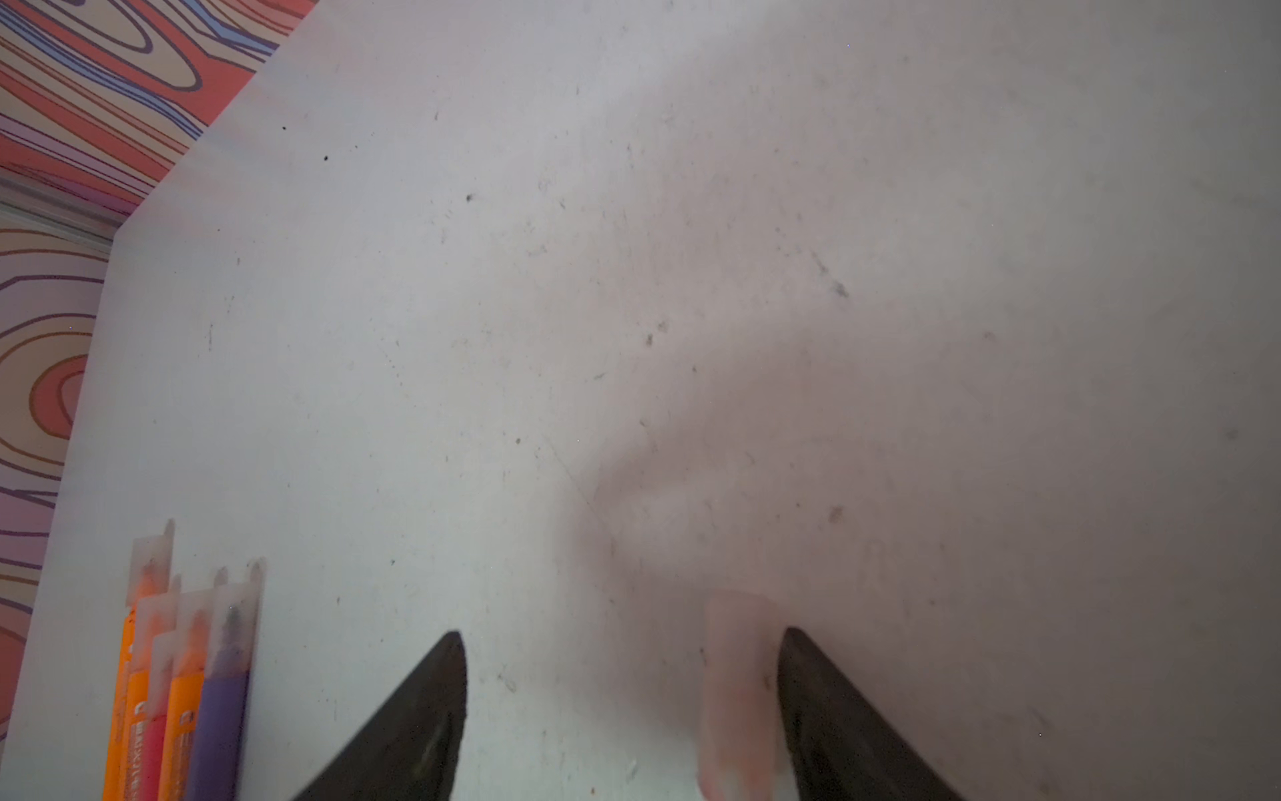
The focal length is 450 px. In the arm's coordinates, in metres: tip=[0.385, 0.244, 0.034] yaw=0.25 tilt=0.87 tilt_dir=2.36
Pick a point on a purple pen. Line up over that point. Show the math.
Purple pen: pixel (220, 719)
Where the gripper would land: (655, 632)
Offset right in the image ≈ -0.206 m
Offset up in the image ≈ -0.053 m
Image right, in the arm's axes = (cos(yaw), sin(yaw)) = (cos(0.25), sin(0.25)) = (0.969, 0.247)
Image up, in the arm's axes = (-sin(yaw), cos(yaw)) = (-0.247, 0.969)
Move = offset right · image right + offset up · image up = -0.206 · (0.969, 0.247) + (-0.053) · (-0.247, 0.969) = (-0.187, -0.102) m
New position = tip + move = (0.385, 0.244) + (-0.187, -0.102) = (0.198, 0.142) m
Distance to move = √((-0.187)² + (-0.102)²) = 0.213 m
Lined up before moving (within 0.02 m)? 0.213 ≥ 0.02, so no
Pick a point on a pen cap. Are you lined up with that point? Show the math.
Pen cap: pixel (167, 641)
Where the gripper would land: (655, 632)
Offset right in the image ≈ -0.281 m
Offset up in the image ≈ -0.032 m
Image right, in the arm's axes = (cos(yaw), sin(yaw)) = (cos(0.25), sin(0.25)) = (0.969, 0.247)
Image up, in the arm's axes = (-sin(yaw), cos(yaw)) = (-0.247, 0.969)
Move = offset right · image right + offset up · image up = -0.281 · (0.969, 0.247) + (-0.032) · (-0.247, 0.969) = (-0.264, -0.100) m
New position = tip + move = (0.385, 0.244) + (-0.264, -0.100) = (0.121, 0.144) m
Distance to move = √((-0.264)² + (-0.100)²) = 0.282 m
Lined up (within 0.02 m)? 0.282 ≥ 0.02, so no
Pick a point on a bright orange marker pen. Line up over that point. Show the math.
Bright orange marker pen: pixel (153, 549)
Where the gripper would land: (655, 632)
Offset right in the image ≈ -0.322 m
Offset up in the image ≈ 0.011 m
Image right, in the arm's axes = (cos(yaw), sin(yaw)) = (cos(0.25), sin(0.25)) = (0.969, 0.247)
Image up, in the arm's axes = (-sin(yaw), cos(yaw)) = (-0.247, 0.969)
Move = offset right · image right + offset up · image up = -0.322 · (0.969, 0.247) + 0.011 · (-0.247, 0.969) = (-0.315, -0.069) m
New position = tip + move = (0.385, 0.244) + (-0.315, -0.069) = (0.070, 0.175) m
Distance to move = √((-0.315)² + (-0.069)²) = 0.322 m
Lined up before moving (within 0.02 m)? 0.322 ≥ 0.02, so no
